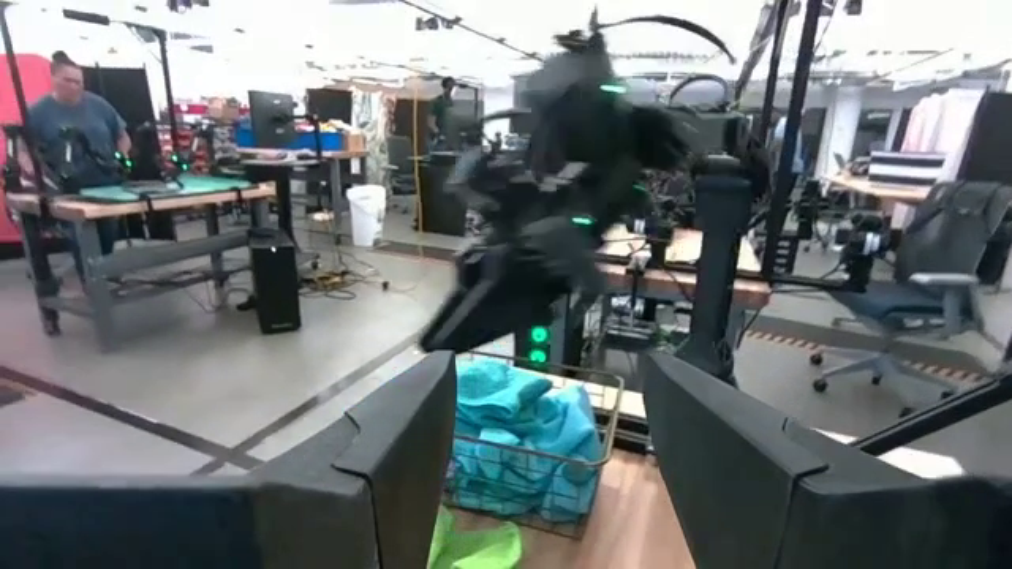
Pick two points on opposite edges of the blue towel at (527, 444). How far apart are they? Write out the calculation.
Physical span ~ 16.4 cm
Opposite edges: (521, 513), (534, 373)
Span in pixels = sqrt((534 - 521)**2 + (513 - 373)**2) = 141 px
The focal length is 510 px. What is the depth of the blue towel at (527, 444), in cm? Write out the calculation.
Depth = focal length * physical span / span in pixels = 510 * 16.4 / 141 = 59.3 cm
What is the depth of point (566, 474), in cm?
56.7
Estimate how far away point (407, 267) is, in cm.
494.6
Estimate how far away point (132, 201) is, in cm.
289.8
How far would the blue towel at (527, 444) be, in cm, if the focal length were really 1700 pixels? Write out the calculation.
Depth = focal length * physical span / span in pixels = 1700 * 16.4 / 141 = 197.7 cm
